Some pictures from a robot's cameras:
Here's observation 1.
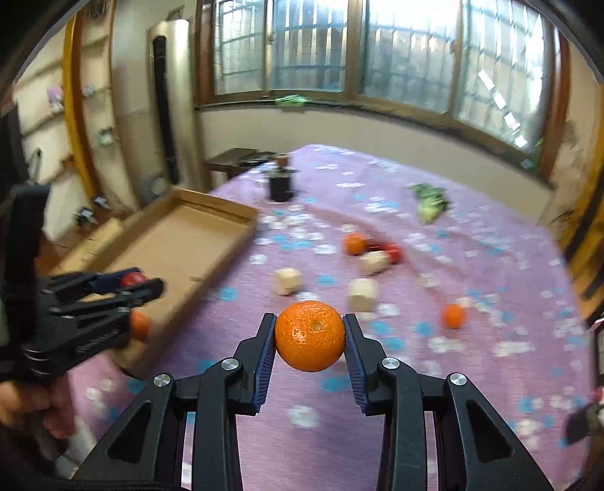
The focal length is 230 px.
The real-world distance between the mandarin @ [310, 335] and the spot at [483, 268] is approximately 39 centimeters.
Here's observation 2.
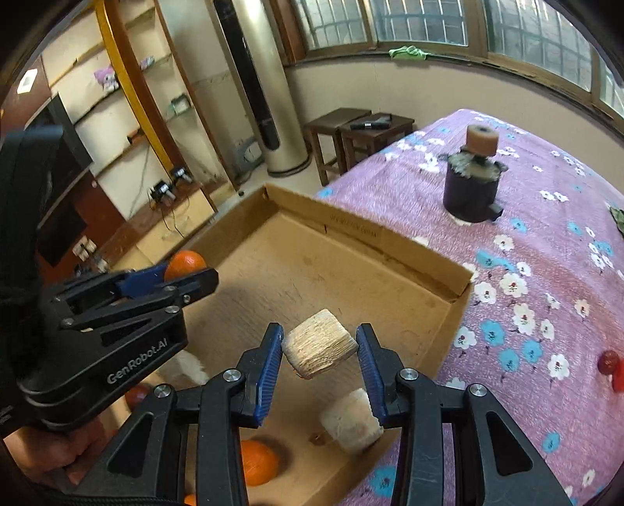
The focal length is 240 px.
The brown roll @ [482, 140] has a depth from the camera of 15 centimeters.
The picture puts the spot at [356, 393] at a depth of 12 centimeters.
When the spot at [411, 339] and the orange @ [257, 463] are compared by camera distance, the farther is the spot at [411, 339].
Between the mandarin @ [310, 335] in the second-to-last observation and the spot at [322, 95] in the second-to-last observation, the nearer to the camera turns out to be the mandarin @ [310, 335] in the second-to-last observation.
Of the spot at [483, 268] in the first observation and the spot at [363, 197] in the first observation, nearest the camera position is the spot at [483, 268] in the first observation.
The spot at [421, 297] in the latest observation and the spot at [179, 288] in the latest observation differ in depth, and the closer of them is the spot at [179, 288] in the latest observation.
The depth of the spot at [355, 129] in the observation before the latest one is 120 centimeters.
